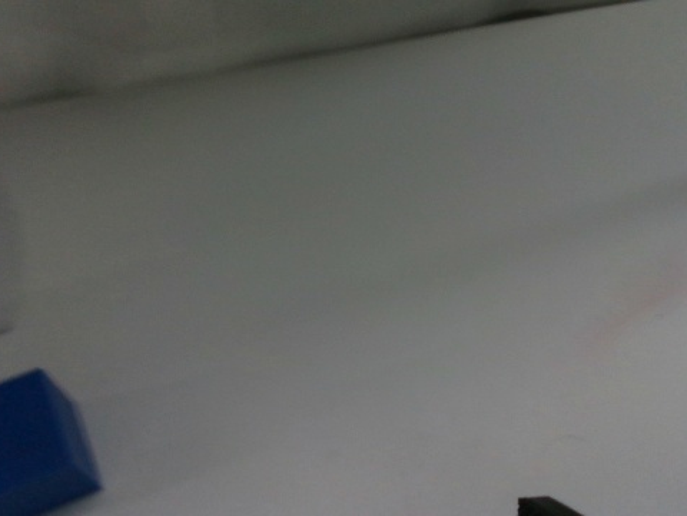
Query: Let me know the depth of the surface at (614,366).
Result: 33.7 cm or so.
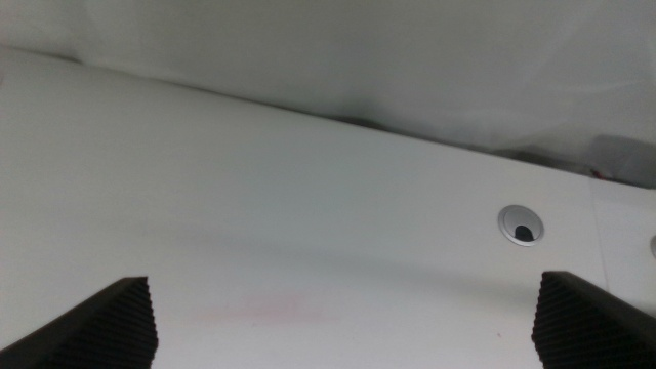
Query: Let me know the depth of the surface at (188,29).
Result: 53.2 cm or so.
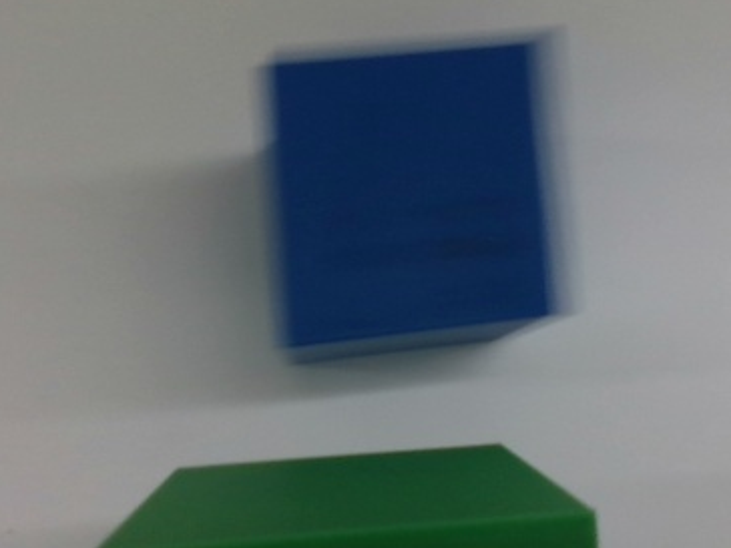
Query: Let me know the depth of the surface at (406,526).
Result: 8.4 cm or so.
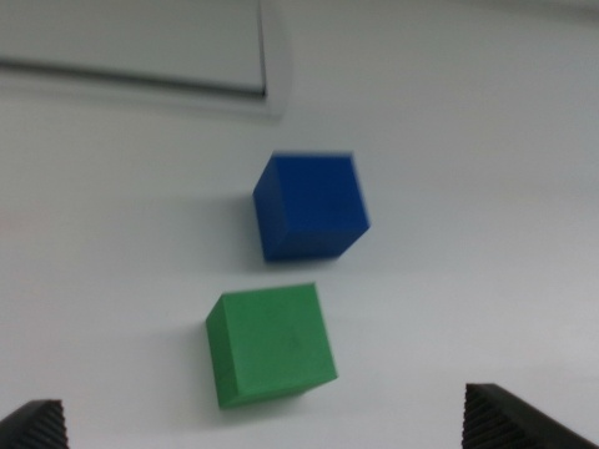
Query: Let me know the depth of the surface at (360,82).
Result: 39.2 cm or so.
